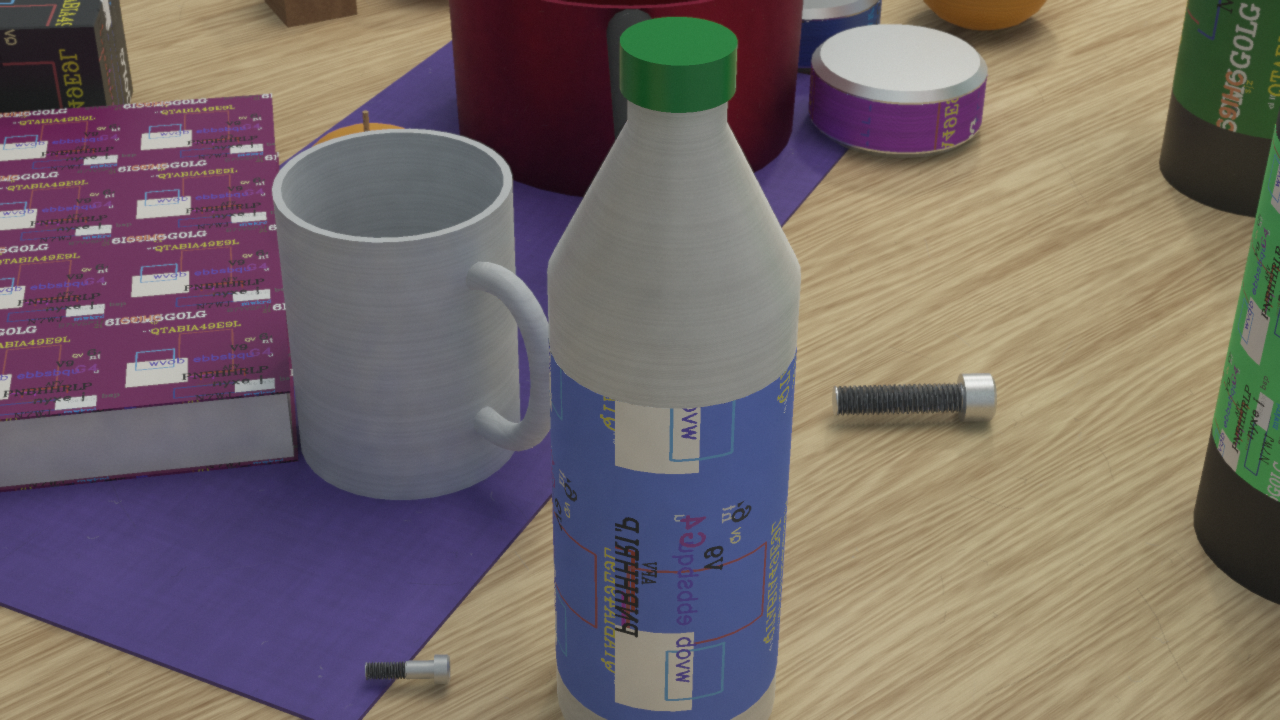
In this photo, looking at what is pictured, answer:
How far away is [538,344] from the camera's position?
2.086 feet

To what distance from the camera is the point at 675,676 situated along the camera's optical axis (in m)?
0.559

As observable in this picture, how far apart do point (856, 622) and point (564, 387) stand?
6.56 inches

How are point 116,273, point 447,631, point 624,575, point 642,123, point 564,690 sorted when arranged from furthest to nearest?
point 116,273
point 447,631
point 564,690
point 624,575
point 642,123

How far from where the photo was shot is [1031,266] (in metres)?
0.830

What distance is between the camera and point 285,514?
2.227ft

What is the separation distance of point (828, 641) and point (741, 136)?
31.7cm

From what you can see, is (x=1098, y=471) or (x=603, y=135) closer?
(x=1098, y=471)

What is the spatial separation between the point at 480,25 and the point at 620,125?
210mm

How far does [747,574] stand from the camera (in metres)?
0.548

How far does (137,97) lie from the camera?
963mm

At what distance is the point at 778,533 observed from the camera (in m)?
0.555

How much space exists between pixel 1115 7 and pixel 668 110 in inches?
25.84

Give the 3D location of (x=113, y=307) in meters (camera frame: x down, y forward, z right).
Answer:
(-0.020, 0.734, -0.203)

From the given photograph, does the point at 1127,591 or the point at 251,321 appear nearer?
the point at 1127,591

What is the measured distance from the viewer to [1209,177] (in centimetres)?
86.9

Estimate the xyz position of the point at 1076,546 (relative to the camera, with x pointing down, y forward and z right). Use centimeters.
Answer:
(6.6, 67.0, 15.3)
